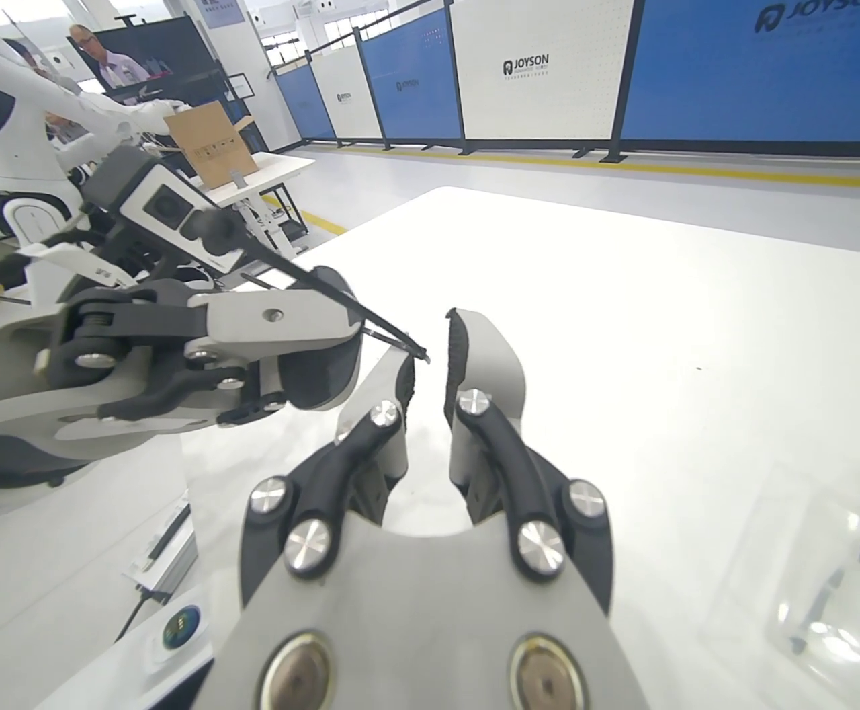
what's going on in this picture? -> Two grey and black robot grippers meet over a white table, with a thin black rod-like item between them and blue and white partition panels in the background.
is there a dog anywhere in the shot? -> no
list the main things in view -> two robot grippers, black pen-like tool, white table, cardboard box, partition panels, clear plastic container, a man
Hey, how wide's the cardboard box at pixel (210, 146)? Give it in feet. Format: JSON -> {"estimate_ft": 0.8}
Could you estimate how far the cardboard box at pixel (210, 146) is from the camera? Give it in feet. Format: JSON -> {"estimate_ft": 4.0}
